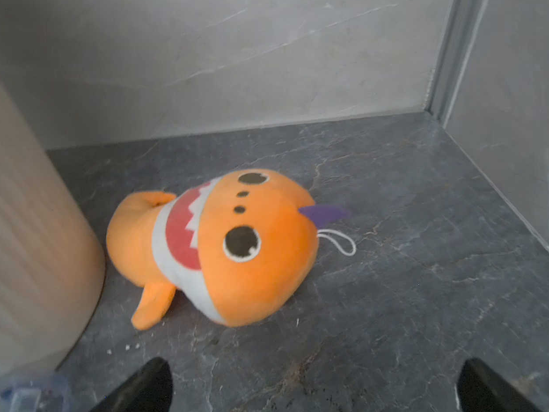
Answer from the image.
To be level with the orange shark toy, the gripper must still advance 10 cm.
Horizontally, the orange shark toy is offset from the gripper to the left.
